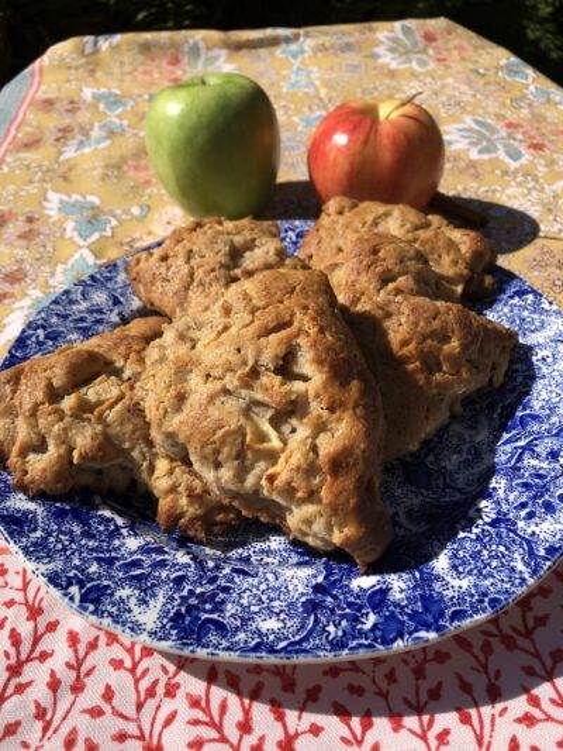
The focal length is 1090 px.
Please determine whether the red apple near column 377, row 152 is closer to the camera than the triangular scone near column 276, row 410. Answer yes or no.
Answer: No.
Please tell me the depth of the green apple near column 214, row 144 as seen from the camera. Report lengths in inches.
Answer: Around 22.7 in.
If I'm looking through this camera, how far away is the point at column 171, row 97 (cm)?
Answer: About 57.9 cm.
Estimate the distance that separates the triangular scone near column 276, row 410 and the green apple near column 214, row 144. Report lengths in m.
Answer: About 0.210 m.
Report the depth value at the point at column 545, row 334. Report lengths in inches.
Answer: Around 19.2 in.
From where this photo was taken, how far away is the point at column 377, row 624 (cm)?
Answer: 39.2 cm, roughly.
